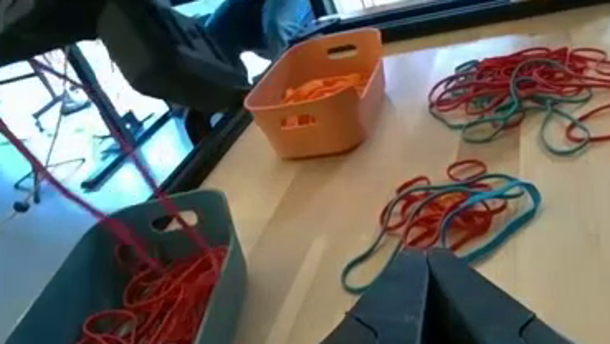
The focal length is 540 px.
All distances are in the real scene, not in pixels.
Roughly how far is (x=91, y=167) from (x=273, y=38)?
4.412ft

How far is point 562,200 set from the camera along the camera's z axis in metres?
0.32

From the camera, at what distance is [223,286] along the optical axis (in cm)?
31.7

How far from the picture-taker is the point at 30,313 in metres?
0.31

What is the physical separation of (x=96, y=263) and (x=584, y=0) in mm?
545

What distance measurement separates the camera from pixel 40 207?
2.73 m

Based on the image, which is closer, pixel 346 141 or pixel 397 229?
pixel 397 229

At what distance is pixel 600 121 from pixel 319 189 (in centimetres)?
22.2

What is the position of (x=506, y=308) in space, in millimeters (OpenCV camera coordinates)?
(29, 19, 72)

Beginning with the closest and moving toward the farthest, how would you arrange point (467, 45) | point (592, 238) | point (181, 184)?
1. point (592, 238)
2. point (181, 184)
3. point (467, 45)

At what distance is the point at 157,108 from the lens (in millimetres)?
3183

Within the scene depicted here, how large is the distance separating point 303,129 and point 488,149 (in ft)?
0.51

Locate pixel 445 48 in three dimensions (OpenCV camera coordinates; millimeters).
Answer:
(159, -139, 590)

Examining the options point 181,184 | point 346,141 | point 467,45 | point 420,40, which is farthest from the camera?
point 420,40

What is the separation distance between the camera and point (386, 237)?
1.158 ft

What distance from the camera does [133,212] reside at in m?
0.38

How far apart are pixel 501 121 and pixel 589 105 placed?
0.07 metres

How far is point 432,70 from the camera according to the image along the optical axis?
55.4 cm

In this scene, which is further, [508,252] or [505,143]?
[505,143]

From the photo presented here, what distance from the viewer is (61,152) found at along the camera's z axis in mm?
3206

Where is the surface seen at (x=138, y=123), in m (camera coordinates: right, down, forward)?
(-0.905, -0.269, 3.104)

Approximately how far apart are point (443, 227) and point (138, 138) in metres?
2.86

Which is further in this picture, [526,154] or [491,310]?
[526,154]
